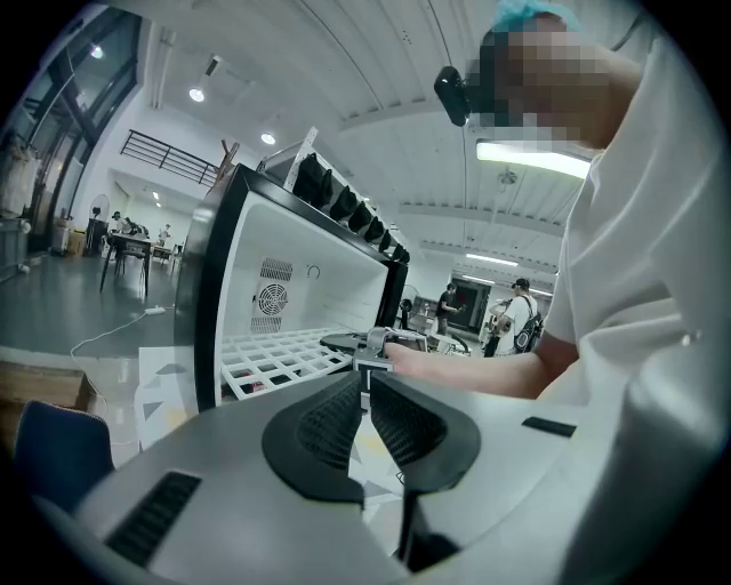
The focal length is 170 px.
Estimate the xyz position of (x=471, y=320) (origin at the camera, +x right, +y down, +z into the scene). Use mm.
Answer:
(3032, 813, 4434)

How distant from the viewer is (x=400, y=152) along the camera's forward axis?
5.874ft

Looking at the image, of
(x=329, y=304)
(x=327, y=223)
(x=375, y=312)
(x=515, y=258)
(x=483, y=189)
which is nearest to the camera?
(x=327, y=223)

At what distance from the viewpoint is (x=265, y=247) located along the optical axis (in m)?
0.35

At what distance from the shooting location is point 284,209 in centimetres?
17.5

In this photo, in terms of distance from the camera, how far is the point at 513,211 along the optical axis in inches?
82.93

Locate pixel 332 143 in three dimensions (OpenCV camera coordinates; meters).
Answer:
(-0.388, -1.831, 1.722)

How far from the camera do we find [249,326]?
0.36m

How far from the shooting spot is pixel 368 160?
2.06 m

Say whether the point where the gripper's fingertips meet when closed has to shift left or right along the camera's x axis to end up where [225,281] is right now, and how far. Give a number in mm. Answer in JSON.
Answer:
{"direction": "left", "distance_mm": 143}

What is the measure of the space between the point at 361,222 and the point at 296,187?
639 mm

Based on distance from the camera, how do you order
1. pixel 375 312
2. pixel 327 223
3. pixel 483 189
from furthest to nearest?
pixel 483 189, pixel 375 312, pixel 327 223

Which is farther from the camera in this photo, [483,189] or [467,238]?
[467,238]

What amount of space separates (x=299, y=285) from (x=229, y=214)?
13.60 inches

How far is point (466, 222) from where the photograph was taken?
293.5 cm

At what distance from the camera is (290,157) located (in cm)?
85.3

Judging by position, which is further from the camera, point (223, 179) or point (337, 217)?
point (337, 217)

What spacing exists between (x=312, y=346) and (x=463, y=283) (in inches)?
196.95

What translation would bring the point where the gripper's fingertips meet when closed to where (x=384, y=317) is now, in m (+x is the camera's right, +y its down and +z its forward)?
(0.045, 0.014, 0.347)

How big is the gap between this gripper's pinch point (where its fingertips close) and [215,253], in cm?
17.2

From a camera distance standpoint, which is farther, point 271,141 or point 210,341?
point 271,141

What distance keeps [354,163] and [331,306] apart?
2454mm

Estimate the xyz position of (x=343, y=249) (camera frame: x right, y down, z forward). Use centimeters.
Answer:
(-3.9, -7.8, 31.3)

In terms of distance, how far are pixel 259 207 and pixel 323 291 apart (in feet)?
1.27

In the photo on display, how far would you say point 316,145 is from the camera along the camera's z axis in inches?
69.37

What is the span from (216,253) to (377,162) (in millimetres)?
2667

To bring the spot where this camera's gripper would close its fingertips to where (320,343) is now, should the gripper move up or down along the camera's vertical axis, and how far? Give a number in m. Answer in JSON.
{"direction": "down", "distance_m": 0.046}
